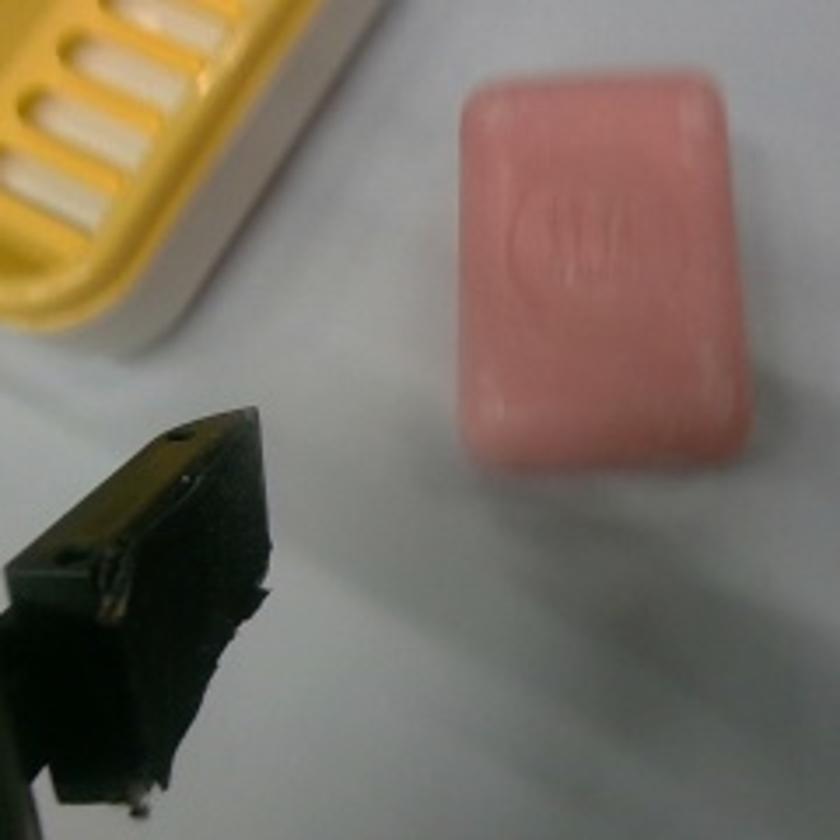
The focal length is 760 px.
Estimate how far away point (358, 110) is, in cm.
18.3
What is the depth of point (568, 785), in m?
0.149
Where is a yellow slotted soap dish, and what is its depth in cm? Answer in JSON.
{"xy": [26, 159], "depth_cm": 17.4}
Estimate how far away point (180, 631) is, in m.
0.072
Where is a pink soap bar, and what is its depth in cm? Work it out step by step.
Pixel: (603, 271)
Endpoints: (596, 73), (609, 465)
Size in pixels = sqrt((609 - 596)^2 + (465 - 73)^2) = 392 px
Real size: about 7.6 cm
Depth = focal length * real size / size in pixels = 760 * 7.6 / 392 = 14.7 cm
